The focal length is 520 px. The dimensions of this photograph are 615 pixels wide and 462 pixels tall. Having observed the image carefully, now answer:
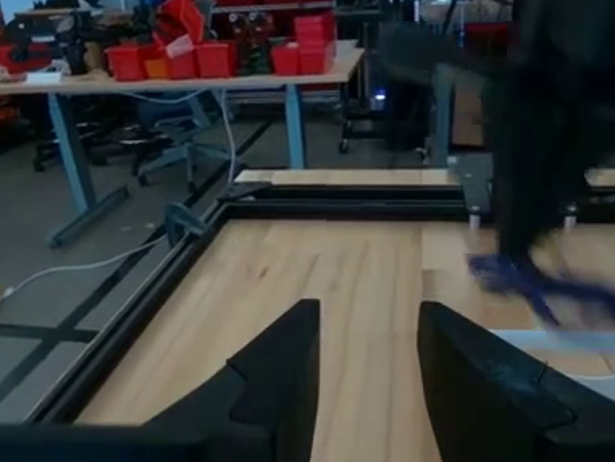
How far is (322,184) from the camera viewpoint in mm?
709

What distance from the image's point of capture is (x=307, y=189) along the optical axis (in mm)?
699

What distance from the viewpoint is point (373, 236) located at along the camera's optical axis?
598 millimetres

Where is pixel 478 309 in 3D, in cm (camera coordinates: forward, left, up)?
(46.0, -15.3, -7.0)

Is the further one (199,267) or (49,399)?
(199,267)

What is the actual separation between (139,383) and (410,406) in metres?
0.208

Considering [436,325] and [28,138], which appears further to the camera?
[28,138]

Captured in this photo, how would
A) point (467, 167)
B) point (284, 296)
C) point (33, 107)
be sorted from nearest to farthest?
point (284, 296)
point (467, 167)
point (33, 107)

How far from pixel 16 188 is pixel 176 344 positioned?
135.68 inches

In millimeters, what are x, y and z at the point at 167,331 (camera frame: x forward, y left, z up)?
(466, 124, -89)

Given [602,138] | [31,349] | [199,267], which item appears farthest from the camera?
[31,349]

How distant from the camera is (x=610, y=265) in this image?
19.82 inches

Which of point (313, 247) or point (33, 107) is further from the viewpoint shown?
point (33, 107)

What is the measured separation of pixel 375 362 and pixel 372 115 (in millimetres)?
3130

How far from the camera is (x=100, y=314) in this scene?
2.034 metres

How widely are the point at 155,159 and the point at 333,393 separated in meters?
3.311

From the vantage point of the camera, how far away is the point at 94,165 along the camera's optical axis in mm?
3703

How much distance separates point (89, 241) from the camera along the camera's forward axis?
2.626 m

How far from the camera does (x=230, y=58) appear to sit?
1989 mm

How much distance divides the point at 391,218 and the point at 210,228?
21.6 cm

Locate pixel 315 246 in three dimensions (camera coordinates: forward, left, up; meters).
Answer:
(0.588, -0.010, -0.017)

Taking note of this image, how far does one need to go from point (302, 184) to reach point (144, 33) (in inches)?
74.85

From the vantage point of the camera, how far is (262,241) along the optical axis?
606 mm
